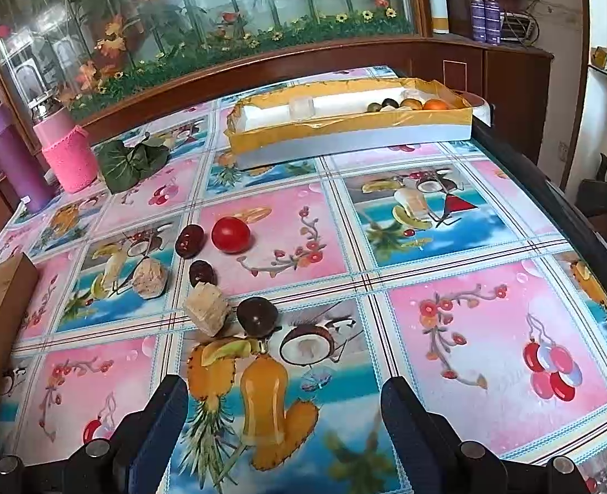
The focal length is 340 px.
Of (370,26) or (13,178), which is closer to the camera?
(13,178)

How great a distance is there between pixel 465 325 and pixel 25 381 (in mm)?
355

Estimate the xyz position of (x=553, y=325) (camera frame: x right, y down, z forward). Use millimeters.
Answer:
(166, 44, 174)

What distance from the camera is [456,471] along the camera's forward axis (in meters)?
0.060

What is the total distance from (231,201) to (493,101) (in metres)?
1.350

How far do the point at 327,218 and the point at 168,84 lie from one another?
1197 millimetres

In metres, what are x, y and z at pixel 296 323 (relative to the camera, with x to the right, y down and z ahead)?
(-0.005, 0.049, 0.215)

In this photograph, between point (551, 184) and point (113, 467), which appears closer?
point (113, 467)

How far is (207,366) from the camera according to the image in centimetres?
20.0

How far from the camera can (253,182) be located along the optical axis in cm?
36.1

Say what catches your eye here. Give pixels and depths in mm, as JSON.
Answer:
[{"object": "dark fruit", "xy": [256, 317], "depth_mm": 208}, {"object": "tomato", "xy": [231, 234], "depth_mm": 265}, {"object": "beige chunk", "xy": [207, 309], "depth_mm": 204}, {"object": "yellow box", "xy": [343, 137], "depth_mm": 359}, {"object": "cardboard tray", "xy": [7, 291], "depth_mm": 252}]

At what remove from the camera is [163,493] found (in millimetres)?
136

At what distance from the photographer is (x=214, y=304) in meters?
0.207

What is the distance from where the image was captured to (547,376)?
14.9 cm

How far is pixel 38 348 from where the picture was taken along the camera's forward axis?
0.769 ft

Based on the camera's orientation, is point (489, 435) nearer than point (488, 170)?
Yes

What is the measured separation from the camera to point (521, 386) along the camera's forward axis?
5.91 inches

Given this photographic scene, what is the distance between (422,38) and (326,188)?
1242 mm
